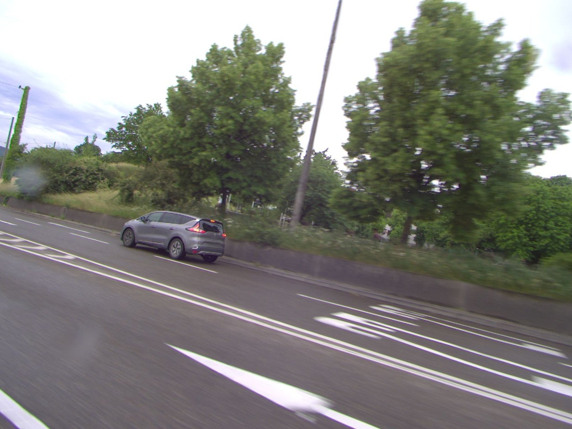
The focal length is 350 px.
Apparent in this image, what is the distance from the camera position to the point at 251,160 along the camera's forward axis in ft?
58.2

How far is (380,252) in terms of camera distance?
1274 cm

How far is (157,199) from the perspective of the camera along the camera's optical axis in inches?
807

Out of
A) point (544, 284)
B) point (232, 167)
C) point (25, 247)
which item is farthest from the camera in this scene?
point (232, 167)

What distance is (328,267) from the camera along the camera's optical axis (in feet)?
43.0

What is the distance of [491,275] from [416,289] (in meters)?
2.19

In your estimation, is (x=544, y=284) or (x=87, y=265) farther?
(x=544, y=284)

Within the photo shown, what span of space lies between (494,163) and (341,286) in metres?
5.96

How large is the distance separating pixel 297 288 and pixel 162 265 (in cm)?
397

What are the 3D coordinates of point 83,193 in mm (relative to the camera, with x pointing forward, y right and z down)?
(29093, -16646, -1679)

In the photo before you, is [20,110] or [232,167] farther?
[20,110]

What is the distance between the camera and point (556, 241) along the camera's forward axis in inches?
2179

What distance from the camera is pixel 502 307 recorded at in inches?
393

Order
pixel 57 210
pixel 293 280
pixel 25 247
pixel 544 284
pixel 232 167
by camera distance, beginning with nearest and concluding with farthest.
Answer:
pixel 25 247 → pixel 544 284 → pixel 293 280 → pixel 232 167 → pixel 57 210

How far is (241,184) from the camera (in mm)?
17449

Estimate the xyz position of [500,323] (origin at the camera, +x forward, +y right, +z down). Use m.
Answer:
(9.42, 5.77, 2.82)

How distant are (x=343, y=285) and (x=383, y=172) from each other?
3.96 m

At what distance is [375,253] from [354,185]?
3.21m

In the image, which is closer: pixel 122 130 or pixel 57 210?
pixel 57 210

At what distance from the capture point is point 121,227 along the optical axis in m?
20.5

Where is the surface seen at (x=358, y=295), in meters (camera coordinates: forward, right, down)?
(11.56, 2.39, 2.55)

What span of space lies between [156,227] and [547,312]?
12.7 m

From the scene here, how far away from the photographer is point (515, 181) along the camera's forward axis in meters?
10.9
